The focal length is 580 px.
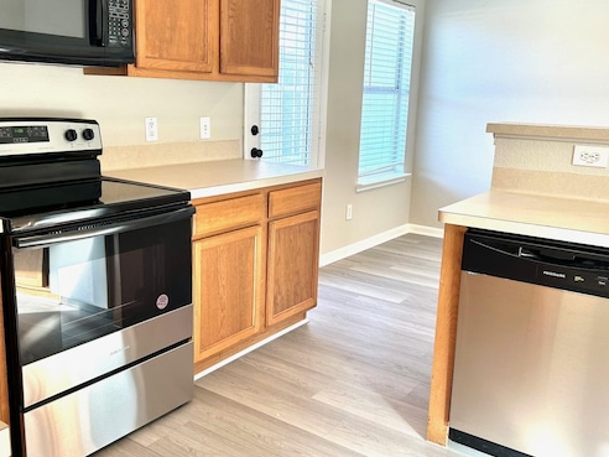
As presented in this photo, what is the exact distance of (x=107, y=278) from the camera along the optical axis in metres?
2.04

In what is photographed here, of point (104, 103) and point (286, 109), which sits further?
point (286, 109)

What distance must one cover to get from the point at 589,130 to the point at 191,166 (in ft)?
6.13

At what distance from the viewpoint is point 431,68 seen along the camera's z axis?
5.50m

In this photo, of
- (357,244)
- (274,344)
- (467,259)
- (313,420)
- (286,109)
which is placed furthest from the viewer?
(357,244)

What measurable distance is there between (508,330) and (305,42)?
2.69m

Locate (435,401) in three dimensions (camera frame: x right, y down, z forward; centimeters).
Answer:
(50, 66, 226)

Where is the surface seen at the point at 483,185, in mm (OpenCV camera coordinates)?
(1616, -393, 5314)

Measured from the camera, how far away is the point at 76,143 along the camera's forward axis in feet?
7.90

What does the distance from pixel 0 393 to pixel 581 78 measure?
4685 mm

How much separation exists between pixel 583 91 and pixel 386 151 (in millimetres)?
1674

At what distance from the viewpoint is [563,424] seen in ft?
6.52

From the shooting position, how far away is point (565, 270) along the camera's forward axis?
1.88 m

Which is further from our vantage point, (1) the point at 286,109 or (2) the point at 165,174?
(1) the point at 286,109

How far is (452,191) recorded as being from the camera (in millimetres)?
5564

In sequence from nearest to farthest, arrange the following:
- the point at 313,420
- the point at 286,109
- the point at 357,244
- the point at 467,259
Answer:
1. the point at 467,259
2. the point at 313,420
3. the point at 286,109
4. the point at 357,244

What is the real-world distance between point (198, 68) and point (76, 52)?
2.21ft

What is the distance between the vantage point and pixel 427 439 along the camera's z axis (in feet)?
7.59

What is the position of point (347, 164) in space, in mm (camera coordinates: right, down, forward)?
(340, -515, 4660)

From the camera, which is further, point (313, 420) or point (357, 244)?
point (357, 244)

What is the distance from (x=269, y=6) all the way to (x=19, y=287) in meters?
2.03

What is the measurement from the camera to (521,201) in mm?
2347

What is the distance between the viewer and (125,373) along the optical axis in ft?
7.06
